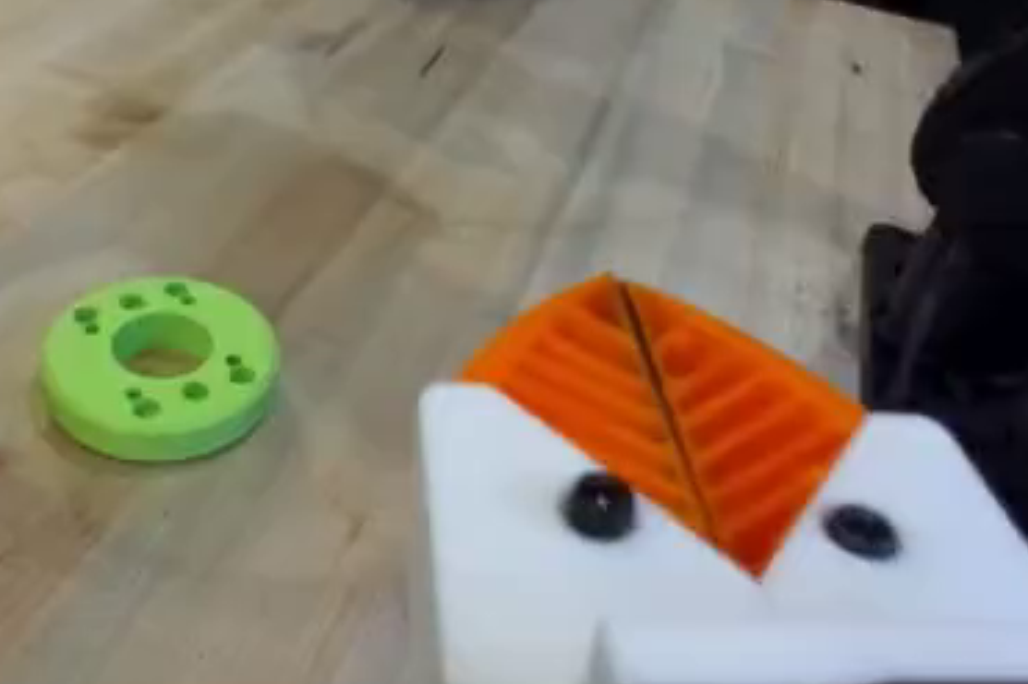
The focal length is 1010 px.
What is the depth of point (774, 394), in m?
0.133
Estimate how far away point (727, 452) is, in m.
0.126
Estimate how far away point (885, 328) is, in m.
0.459
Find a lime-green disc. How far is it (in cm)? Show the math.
Location: (159, 350)
Edges: (42, 369), (278, 369)
Apparent span = 278 - 42 = 236 px
True span ≈ 8.6 cm
Depth = focal length × true span / apparent span = 1010 × 8.6 / 236 = 36.8 cm
